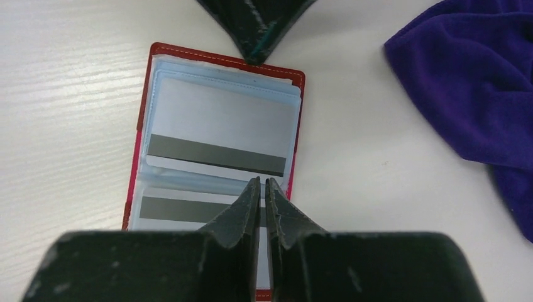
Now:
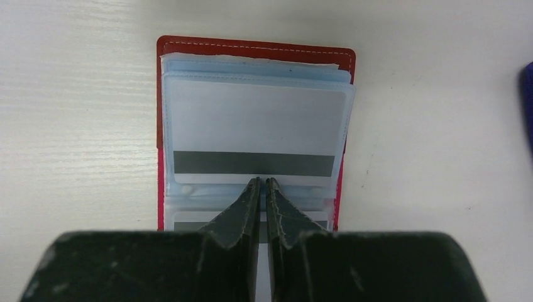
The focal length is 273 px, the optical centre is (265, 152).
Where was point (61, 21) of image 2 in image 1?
out of view
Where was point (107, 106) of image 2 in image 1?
[44, 154]
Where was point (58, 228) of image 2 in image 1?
[16, 280]
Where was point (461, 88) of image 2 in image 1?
[340, 69]
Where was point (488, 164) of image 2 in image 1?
[383, 122]
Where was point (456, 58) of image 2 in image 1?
[328, 48]
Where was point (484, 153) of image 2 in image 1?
[377, 114]
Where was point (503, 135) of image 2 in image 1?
[386, 96]
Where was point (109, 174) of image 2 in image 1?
[59, 214]
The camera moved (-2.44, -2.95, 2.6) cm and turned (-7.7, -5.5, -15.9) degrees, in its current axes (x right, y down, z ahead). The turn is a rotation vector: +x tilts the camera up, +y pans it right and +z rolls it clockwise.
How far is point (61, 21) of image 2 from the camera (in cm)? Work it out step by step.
Match in image 1: out of view, so can't triangulate
Depth ≈ 13.1 cm
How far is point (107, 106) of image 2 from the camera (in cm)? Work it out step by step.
Match in image 1: (44, 154)
Lens distortion: small
With the camera's turn undone = (44, 154) rotated by (7.7, 5.5, 15.9) degrees = (92, 64)
Shift in y = 64 − 106 = -42 px
Pixels from centre = 64 − 152 = -88 px
Depth = (focal length × move down − pixels from centre × move ahead) ÷ shift = (273 × (-2.95) − (-88) × 2.6) ÷ (-42) = (-805.35 − (-228.8)) ÷ (-42) = -576.55 ÷ (-42) = 13.7 cm
